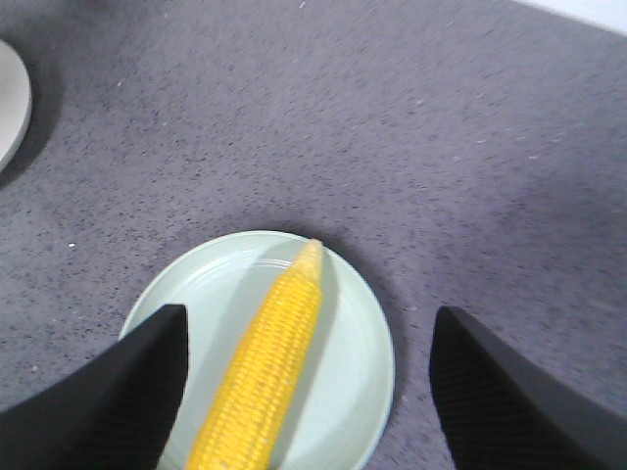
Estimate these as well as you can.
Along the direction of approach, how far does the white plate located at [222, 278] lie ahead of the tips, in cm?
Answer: 23.1cm
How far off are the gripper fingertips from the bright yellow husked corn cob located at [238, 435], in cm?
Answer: 20.7cm
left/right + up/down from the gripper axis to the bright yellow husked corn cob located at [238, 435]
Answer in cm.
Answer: left by 4.5cm, down by 15.7cm
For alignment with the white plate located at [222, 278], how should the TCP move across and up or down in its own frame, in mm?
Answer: left by 69mm, down by 105mm
